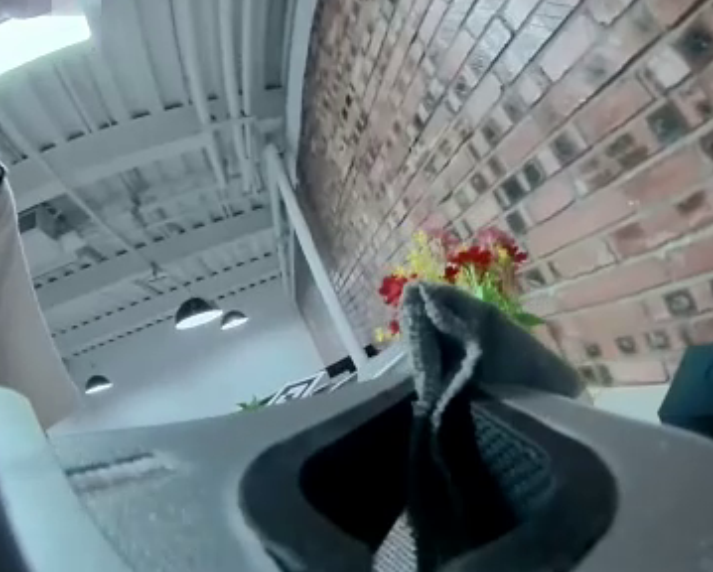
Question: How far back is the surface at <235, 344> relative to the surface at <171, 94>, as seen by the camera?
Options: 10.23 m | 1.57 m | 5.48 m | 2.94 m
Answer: 2.94 m

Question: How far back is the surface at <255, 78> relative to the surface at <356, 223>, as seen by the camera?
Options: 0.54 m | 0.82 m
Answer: 0.54 m

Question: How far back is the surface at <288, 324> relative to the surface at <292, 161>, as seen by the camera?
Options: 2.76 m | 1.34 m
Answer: 2.76 m

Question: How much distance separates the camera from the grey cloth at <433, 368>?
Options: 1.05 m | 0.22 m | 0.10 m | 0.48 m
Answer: 0.10 m

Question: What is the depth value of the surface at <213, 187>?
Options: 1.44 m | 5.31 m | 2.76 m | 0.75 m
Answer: 2.76 m

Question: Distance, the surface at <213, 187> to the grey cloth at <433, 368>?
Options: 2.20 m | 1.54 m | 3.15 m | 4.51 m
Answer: 3.15 m

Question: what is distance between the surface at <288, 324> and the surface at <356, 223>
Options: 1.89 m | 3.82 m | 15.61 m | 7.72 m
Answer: 3.82 m

